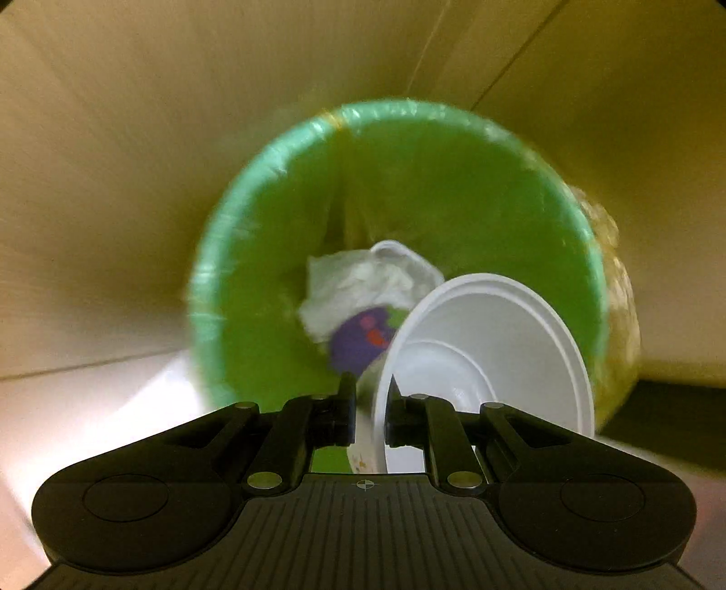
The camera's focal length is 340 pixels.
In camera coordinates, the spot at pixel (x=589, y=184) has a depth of 24 centimeters.
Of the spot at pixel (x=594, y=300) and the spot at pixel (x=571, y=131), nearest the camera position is the spot at pixel (x=571, y=131).
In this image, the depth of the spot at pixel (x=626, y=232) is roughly 24 centimeters.
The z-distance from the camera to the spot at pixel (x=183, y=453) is 6 centimeters.
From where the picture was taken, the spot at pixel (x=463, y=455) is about 7 centimeters away.
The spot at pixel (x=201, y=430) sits 8 centimeters from the camera.
